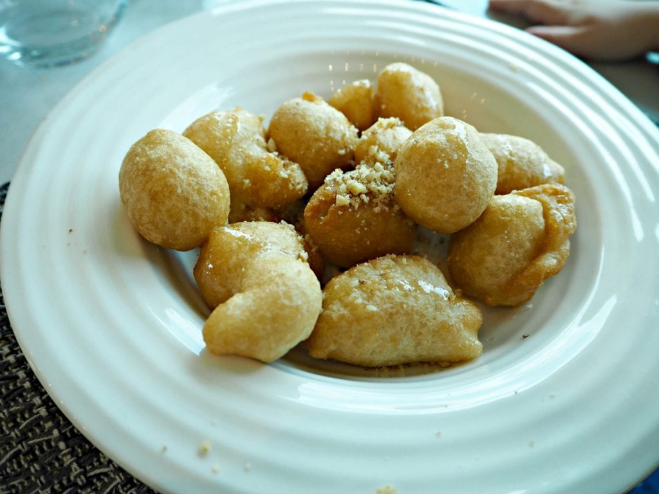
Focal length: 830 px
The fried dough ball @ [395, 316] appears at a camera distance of 281 millimetres.
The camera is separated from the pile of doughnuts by 301 millimetres.
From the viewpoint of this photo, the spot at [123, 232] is 296 millimetres away.
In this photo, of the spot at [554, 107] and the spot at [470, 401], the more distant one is the spot at [554, 107].
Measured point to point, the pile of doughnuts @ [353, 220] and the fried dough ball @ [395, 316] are 41 millimetres apart.
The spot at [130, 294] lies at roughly 278 millimetres from the camera.
